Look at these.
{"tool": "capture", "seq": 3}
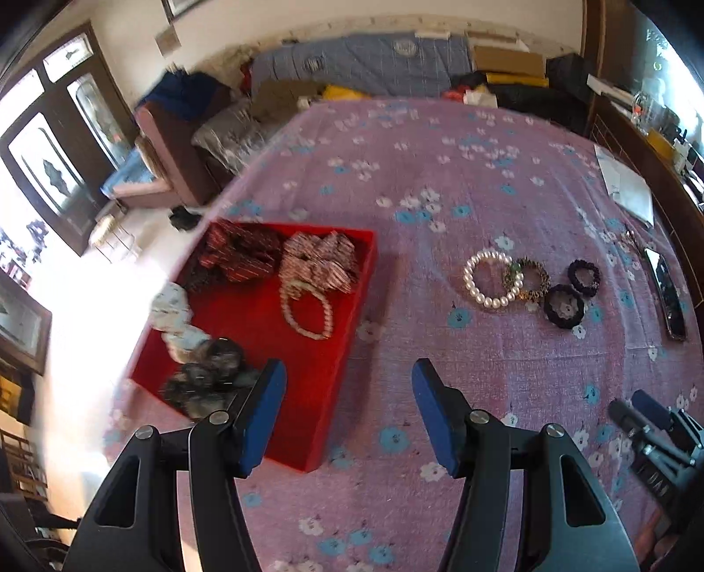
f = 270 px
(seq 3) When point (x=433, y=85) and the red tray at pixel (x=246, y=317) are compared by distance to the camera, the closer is the red tray at pixel (x=246, y=317).
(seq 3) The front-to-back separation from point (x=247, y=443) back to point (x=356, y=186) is 30.6 centimetres.
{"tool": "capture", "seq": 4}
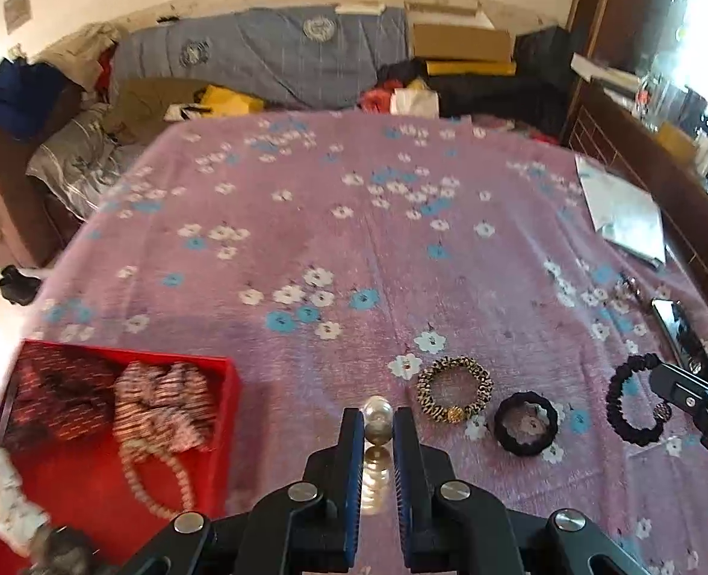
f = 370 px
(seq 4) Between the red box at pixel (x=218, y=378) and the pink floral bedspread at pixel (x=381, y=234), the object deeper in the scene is the pink floral bedspread.
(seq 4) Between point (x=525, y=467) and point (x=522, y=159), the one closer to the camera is point (x=525, y=467).
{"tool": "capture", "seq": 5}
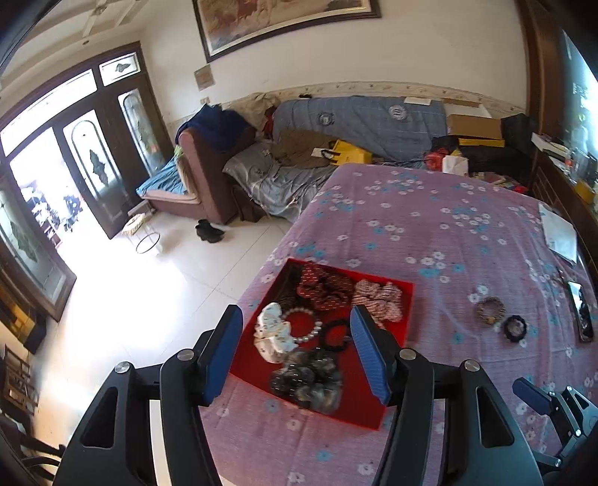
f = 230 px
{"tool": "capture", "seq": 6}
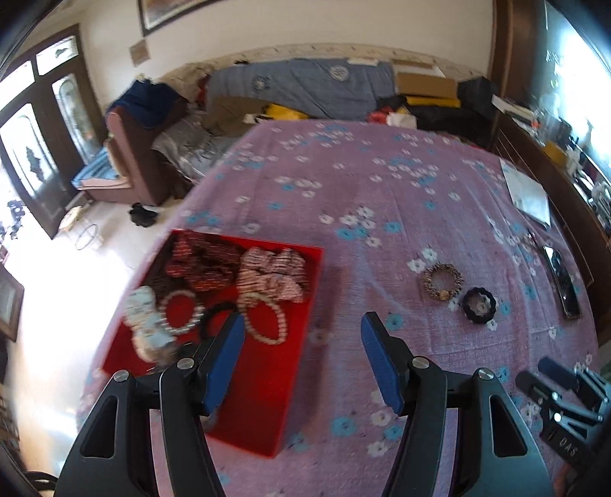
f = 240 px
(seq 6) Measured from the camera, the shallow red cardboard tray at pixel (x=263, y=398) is 20.7 centimetres away.
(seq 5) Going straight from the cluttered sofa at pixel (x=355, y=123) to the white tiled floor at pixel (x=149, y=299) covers 210.6 centimetres.
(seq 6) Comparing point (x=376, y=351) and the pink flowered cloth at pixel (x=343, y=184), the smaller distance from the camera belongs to point (x=376, y=351).
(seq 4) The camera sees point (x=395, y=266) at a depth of 36.7 centimetres.
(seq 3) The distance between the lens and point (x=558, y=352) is 21.3 centimetres.
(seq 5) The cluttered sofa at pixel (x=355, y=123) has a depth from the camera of 150.2 centimetres.
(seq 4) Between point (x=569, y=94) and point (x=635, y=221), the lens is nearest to point (x=635, y=221).
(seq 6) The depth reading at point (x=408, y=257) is 30.8 centimetres.
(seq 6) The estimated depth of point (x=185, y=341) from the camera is 24.3 centimetres.
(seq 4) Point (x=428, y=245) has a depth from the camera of 39.0 centimetres.
